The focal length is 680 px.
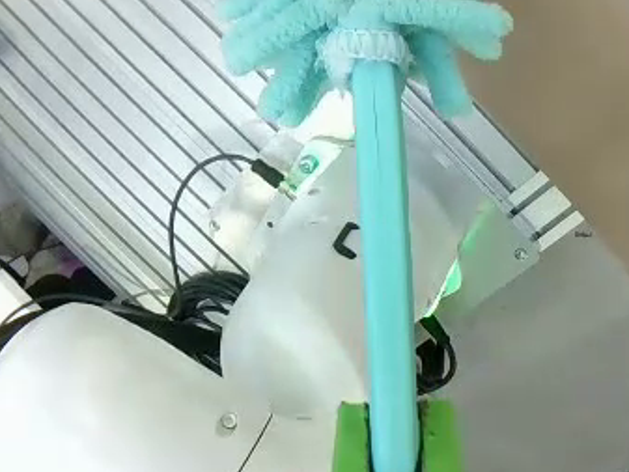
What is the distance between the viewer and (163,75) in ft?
1.961

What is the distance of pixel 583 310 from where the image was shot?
122.0cm

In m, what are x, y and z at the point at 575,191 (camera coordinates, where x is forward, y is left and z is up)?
(0.392, -0.158, 0.028)

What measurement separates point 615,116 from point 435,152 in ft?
0.639

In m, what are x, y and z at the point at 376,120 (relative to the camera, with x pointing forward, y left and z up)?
(0.120, -0.011, 0.021)

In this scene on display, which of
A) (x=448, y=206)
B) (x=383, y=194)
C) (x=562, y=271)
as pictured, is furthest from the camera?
(x=562, y=271)

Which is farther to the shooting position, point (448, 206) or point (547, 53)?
point (448, 206)

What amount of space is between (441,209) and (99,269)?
0.412 m

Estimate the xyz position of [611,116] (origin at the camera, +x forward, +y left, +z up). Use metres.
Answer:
(0.365, -0.171, 0.070)

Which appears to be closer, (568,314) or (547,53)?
(547,53)

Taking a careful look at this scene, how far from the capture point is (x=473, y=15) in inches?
4.85

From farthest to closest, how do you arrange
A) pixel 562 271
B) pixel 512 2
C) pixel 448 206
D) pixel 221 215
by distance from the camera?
pixel 562 271
pixel 221 215
pixel 448 206
pixel 512 2

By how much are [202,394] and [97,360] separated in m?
0.051

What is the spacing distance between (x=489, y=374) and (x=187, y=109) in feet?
3.281

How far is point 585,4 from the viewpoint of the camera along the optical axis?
0.342 metres

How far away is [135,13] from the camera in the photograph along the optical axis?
58.0 cm

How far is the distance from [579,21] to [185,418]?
0.293 m

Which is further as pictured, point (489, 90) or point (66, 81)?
point (66, 81)

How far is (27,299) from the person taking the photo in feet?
2.123

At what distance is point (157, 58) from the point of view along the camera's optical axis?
1.942 feet

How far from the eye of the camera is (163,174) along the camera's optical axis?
2.112 feet

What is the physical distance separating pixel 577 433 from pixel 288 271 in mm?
1192

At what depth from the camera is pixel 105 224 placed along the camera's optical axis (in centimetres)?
70.3
